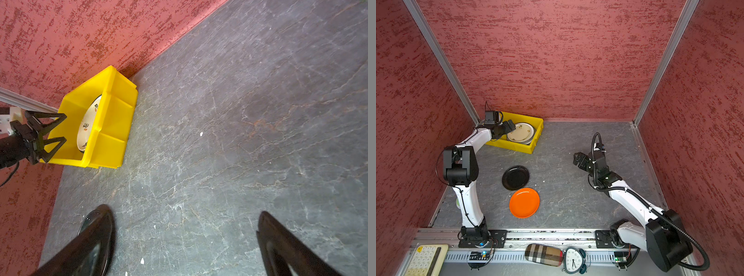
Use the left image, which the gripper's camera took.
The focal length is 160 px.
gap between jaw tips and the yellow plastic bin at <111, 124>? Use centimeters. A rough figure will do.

34 centimeters

